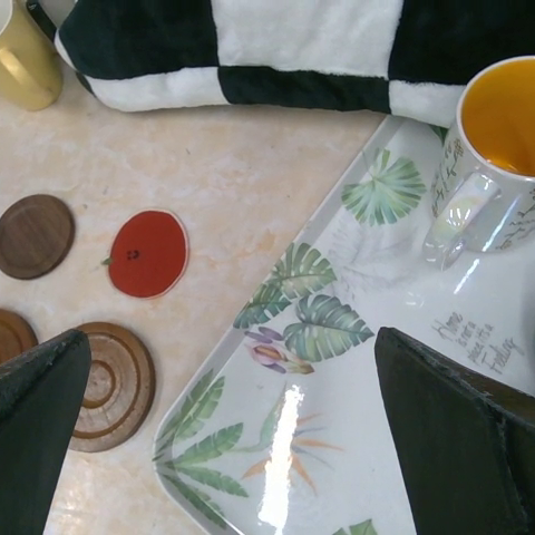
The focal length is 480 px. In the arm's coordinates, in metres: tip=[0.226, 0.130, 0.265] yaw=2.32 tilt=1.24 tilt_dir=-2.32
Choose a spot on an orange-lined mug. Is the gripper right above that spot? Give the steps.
Orange-lined mug: pixel (531, 136)
Going straight down, the gripper lands at: (305, 406)
Gap right in the image ≈ 0.176 m
Gap up in the image ≈ 0.179 m
Image right, in the arm's axes = (cos(yaw), sin(yaw)) = (cos(2.32), sin(2.32)) = (-0.681, 0.732)
Image up, in the arm's axes = (-sin(yaw), cos(yaw)) = (-0.732, -0.681)
Move = gap right × image right + gap up × image up = 0.176 × (-0.681, 0.732) + 0.179 × (-0.732, -0.681) = (-0.251, 0.007) m
New position = tip + move = (0.226, 0.130) + (-0.251, 0.007) = (-0.025, 0.137) m
Distance to move = √((-0.251)² + 0.007²) = 0.251 m
Lined up (within 0.02 m)? 0.251 ≥ 0.02, so no
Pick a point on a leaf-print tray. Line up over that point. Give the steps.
Leaf-print tray: pixel (274, 459)
Going straight down, the gripper lands at: (305, 406)
Gap right in the image ≈ -0.025 m
Gap up in the image ≈ -0.039 m
Image right, in the arm's axes = (cos(yaw), sin(yaw)) = (cos(2.32), sin(2.32)) = (-0.681, 0.732)
Image up, in the arm's axes = (-sin(yaw), cos(yaw)) = (-0.732, -0.681)
Move = gap right × image right + gap up × image up = -0.025 × (-0.681, 0.732) + (-0.039) × (-0.732, -0.681) = (0.046, 0.008) m
New position = tip + move = (0.226, 0.130) + (0.046, 0.008) = (0.272, 0.138) m
Distance to move = √(0.046² + 0.008²) = 0.047 m
Lined up to begin with (within 0.02 m)? 0.047 ≥ 0.02, so no
